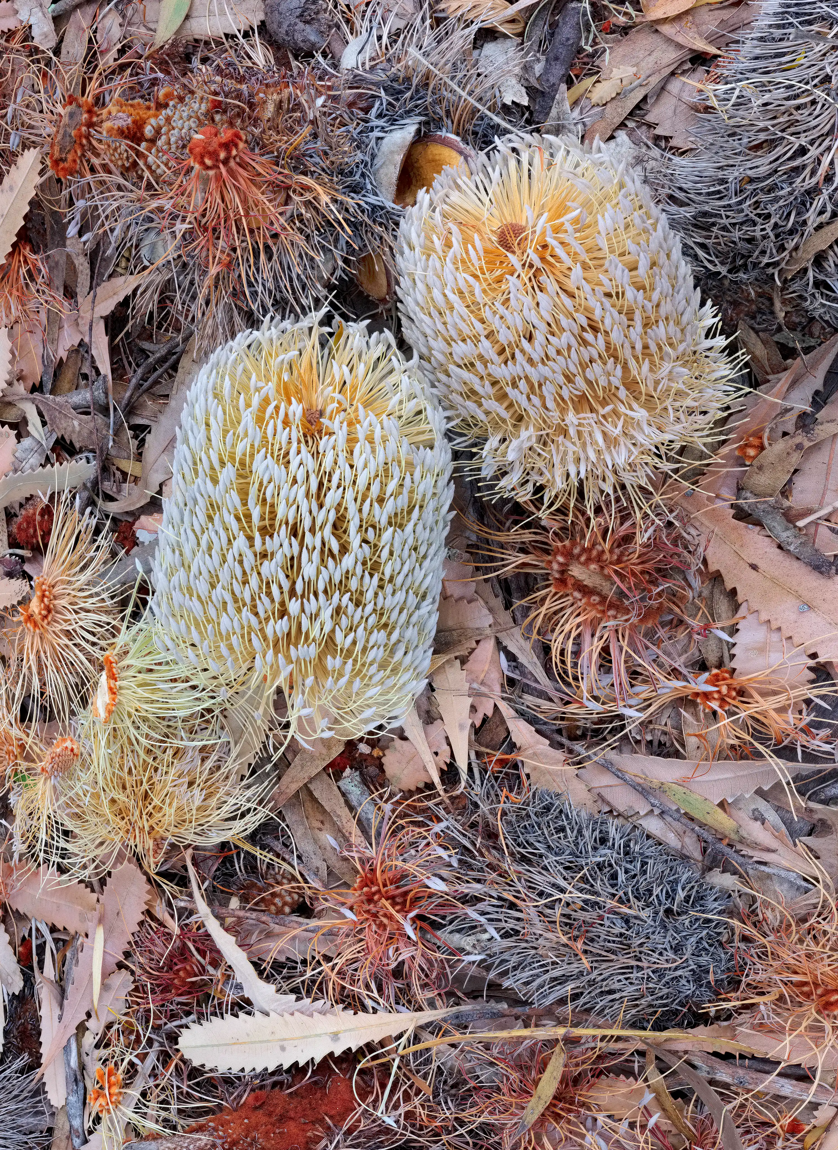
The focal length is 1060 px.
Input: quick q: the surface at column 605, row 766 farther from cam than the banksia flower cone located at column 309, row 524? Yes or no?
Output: Yes.
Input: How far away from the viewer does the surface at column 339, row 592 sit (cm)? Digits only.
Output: 27.9
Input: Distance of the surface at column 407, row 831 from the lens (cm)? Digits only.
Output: 32.8
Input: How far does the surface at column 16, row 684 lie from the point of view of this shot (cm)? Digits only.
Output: 34.5
